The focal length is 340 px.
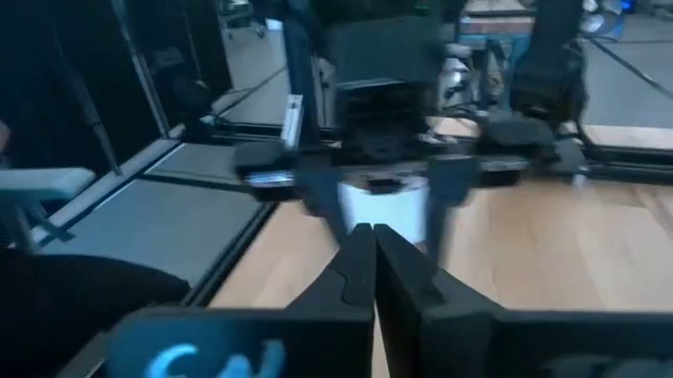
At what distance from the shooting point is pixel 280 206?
49.8 centimetres

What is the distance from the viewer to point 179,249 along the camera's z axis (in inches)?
73.86

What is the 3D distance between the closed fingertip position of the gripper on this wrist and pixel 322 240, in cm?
32.6

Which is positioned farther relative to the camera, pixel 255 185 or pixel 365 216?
pixel 365 216

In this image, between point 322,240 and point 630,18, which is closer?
point 322,240

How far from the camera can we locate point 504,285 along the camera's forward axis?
0.354 metres

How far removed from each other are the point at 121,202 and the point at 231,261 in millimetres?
2341

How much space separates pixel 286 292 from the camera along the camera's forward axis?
0.366 m

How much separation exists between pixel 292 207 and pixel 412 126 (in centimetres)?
31.5

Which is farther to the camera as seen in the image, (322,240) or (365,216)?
(322,240)

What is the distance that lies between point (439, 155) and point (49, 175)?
941 millimetres

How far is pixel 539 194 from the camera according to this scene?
47.8cm

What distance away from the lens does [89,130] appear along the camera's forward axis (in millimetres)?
2268

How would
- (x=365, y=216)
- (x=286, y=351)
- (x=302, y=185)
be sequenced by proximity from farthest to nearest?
1. (x=365, y=216)
2. (x=302, y=185)
3. (x=286, y=351)

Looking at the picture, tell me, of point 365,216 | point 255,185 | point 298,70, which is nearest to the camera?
point 255,185

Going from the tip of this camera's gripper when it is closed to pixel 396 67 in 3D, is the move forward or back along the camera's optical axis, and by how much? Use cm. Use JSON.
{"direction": "forward", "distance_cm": 6.2}

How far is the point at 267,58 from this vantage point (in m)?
3.596

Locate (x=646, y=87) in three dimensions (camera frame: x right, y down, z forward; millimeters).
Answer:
(2550, -837, 2793)

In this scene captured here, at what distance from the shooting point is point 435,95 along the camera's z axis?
186mm

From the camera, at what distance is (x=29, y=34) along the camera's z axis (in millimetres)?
1861

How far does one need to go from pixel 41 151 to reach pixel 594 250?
2603 millimetres

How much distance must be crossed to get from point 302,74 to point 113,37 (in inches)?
96.25

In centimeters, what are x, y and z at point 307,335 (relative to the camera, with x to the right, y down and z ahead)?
(-0.3, 1.5, 3.4)

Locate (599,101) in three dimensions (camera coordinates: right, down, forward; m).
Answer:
(2.061, -0.689, 2.647)

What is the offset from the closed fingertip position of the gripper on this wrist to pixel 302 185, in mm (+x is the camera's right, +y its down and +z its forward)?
(-30, -21, 92)

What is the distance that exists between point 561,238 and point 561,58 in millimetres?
221

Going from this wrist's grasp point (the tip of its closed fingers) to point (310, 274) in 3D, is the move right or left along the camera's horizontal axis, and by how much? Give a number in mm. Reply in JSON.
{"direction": "left", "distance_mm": 38}
